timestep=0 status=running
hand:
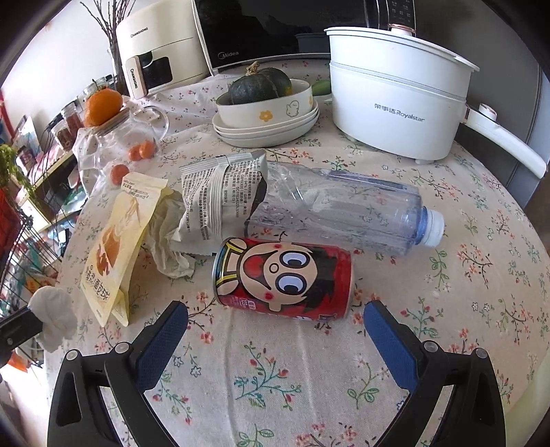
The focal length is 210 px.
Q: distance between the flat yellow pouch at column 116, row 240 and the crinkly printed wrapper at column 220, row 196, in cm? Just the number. 11.9
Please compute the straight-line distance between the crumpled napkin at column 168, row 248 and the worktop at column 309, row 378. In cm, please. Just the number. 15.8
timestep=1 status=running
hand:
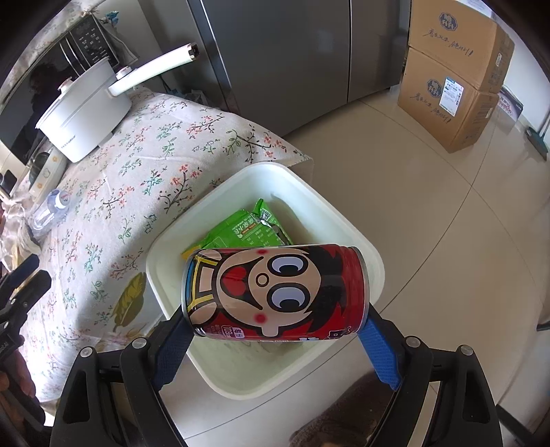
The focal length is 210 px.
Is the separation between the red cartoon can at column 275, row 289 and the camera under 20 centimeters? yes
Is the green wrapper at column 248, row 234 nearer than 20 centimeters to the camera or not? no
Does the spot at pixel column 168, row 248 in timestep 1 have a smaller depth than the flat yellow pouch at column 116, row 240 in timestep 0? no
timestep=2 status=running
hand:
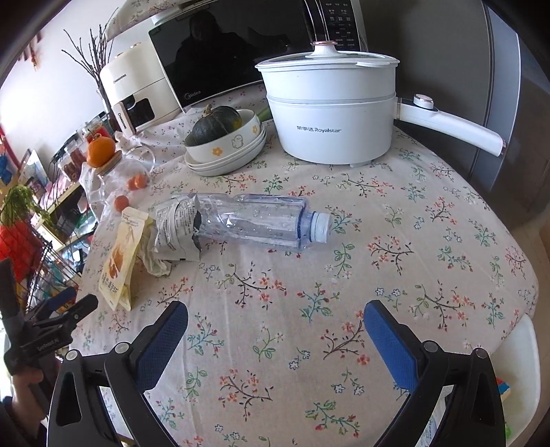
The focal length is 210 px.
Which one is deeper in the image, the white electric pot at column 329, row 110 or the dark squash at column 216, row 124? dark squash
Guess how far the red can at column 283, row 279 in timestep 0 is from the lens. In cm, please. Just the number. 12.0
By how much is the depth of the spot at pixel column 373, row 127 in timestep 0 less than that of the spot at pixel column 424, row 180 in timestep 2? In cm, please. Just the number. 4.0
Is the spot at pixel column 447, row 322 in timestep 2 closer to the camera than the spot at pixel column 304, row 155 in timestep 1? yes
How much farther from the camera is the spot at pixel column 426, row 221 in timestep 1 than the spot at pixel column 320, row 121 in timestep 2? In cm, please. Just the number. 21.8
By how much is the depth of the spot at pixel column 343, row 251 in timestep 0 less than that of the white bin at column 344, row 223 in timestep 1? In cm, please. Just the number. 9.0
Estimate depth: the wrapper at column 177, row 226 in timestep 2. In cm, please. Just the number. 23.2
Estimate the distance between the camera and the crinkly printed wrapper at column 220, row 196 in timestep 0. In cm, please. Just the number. 14.4
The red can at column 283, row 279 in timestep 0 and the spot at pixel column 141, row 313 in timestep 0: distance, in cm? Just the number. 14.8
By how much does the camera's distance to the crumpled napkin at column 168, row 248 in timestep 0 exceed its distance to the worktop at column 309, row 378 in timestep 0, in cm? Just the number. 5.1
